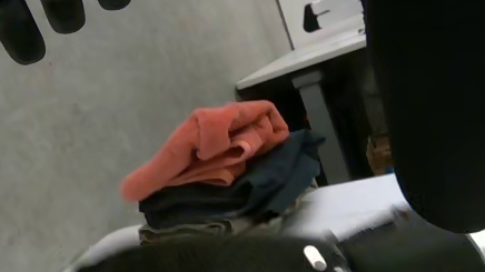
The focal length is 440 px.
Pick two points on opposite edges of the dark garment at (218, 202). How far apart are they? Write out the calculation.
Actual span: about 24.8 cm
Opposite edges: (164, 227), (317, 159)
Apparent span = sqrt((317 - 164)^2 + (227 - 159)^2) = 167 px
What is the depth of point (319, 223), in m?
0.62
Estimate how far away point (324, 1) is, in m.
1.88
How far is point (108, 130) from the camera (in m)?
1.06
